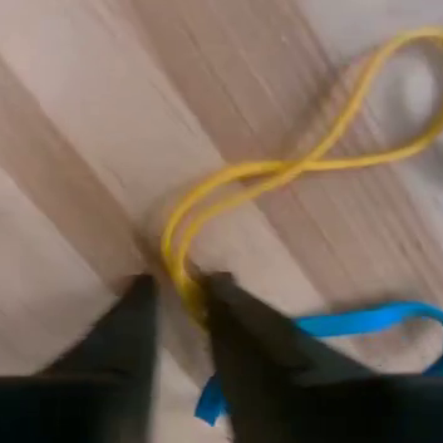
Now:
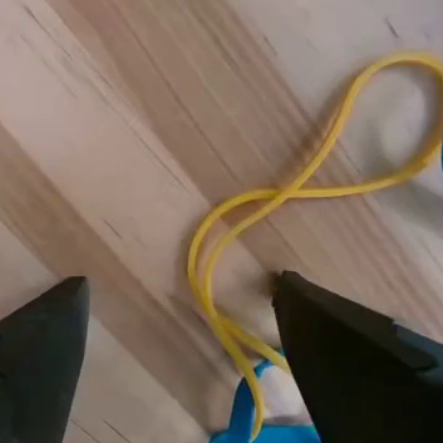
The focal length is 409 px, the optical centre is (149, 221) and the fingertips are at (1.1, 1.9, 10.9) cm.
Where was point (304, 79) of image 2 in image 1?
[329, 22]
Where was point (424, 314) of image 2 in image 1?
[433, 278]
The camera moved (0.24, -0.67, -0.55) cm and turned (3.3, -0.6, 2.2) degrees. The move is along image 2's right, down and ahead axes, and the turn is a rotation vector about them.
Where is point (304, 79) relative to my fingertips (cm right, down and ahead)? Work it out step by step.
Match in image 1: (329, 22)
Lens distortion: small
With the camera's turn undone = (329, 22) rotated by (-3.3, 0.6, -2.2) degrees = (322, 43)
Shift in y = 43 - 79 = -36 px
Pixels from centre = 43 - 221 = -178 px
Depth = (focal length · move down - pixels from centre · move ahead) / shift = (409 · (-0.67) - (-178) · (-0.55)) / (-36) = (-274.03 - 97.9) / (-36) = -371.93 / (-36) = 10.3 cm
Right of the camera = (x - centre x) · depth / focal length = (304 - 149) · 10.3 / 409 = 3.9 cm
Down from the camera = (y - centre y) · depth / focal length = (79 - 221) · 10.3 / 409 = -3.6 cm
Offset = (right, down, depth) - fingertips = (3.9, -3.6, 10.3) - (1.1, 1.9, 10.9) = (2.8, -5.5, -0.6) cm
Between the fingers? no
